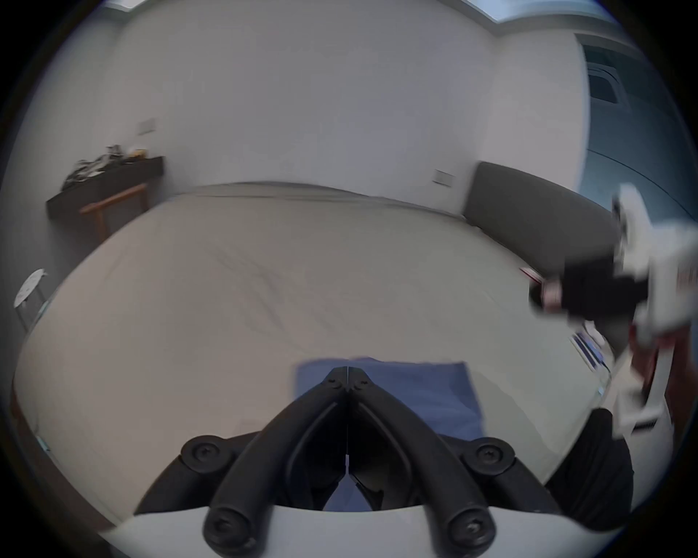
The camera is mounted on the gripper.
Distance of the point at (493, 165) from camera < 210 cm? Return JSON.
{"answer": true}
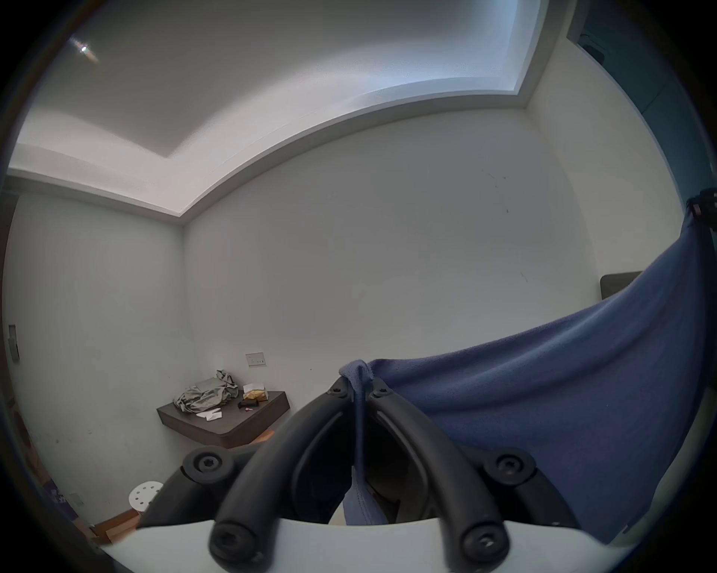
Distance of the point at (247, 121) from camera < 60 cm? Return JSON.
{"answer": false}
